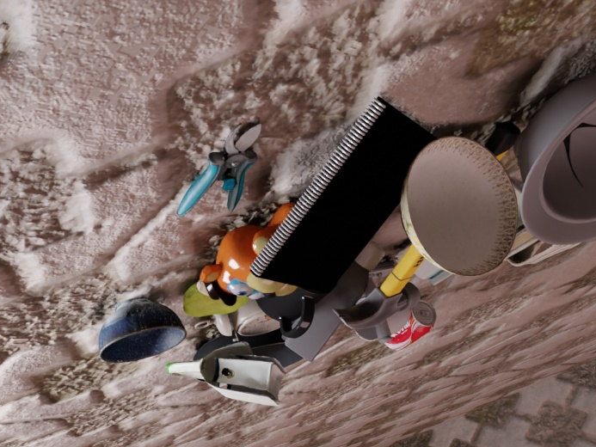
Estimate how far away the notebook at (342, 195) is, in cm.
81.0
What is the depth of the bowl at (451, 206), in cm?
83.0
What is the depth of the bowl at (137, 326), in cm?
101.3
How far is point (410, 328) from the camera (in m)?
1.383
